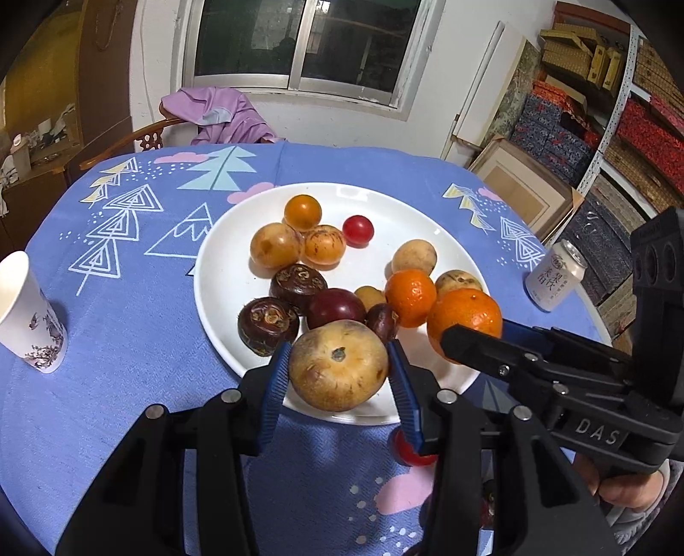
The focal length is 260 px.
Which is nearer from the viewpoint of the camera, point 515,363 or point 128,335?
point 515,363

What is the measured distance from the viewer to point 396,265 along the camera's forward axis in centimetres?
23.3

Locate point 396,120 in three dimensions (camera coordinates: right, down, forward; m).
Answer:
(0.299, -0.824, 1.142)

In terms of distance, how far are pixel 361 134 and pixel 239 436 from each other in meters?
1.368

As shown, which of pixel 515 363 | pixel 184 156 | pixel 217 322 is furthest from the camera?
pixel 184 156

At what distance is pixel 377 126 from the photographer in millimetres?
1151

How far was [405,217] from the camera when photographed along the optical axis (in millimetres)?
293

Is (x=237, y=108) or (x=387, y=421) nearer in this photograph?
(x=387, y=421)

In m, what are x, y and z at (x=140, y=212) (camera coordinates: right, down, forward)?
(-0.243, -0.085, 0.247)

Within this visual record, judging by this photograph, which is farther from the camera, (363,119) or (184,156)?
(363,119)

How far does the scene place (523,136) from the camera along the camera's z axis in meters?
1.048

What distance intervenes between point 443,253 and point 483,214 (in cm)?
23.0

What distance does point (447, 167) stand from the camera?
516mm

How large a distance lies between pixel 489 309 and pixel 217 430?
5.48 inches

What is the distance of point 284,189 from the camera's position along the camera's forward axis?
0.268 m

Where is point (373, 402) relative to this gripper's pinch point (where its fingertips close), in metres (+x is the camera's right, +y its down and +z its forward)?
(0.023, 0.042, 0.025)

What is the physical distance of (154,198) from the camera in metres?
0.267

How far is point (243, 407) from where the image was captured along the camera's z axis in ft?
0.242

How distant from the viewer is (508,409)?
0.594ft

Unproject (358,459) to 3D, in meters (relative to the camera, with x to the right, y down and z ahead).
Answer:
(0.013, 0.116, 0.142)

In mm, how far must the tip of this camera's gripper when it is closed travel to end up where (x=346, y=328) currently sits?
20

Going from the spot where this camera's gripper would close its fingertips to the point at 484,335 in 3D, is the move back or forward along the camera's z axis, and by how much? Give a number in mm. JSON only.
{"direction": "back", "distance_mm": 19}

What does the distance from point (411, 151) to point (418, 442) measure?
1.489 meters

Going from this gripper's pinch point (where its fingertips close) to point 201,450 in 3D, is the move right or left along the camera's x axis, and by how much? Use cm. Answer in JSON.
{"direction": "left", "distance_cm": 3.5}

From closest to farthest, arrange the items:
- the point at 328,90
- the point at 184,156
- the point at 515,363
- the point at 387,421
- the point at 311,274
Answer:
the point at 515,363
the point at 387,421
the point at 311,274
the point at 184,156
the point at 328,90

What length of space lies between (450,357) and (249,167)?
1.159 feet

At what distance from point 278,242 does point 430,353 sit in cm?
14.8
